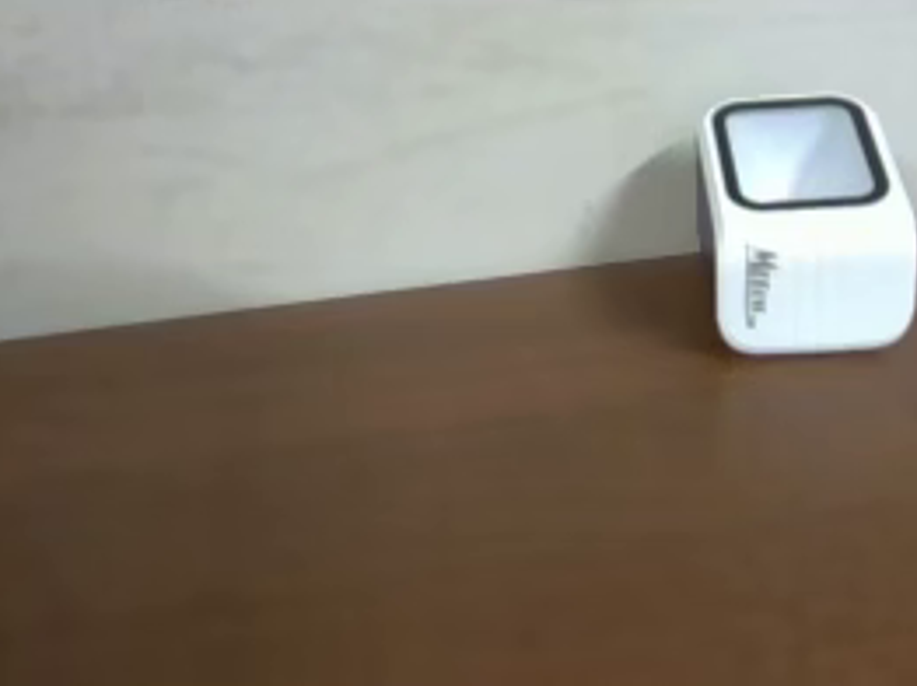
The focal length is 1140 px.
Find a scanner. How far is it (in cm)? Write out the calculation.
Pixel: (813, 222)
Edges: (701, 230), (914, 220)
Size in the image = √((914 - 701)² + (230 - 220)²) = 213 px
True size ≈ 9.3 cm
Distance = focal length · true size / size in the image = 1140 · 9.3 / 213 = 49.8 cm
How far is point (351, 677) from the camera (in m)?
0.361
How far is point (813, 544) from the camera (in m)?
0.400
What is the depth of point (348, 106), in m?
0.579
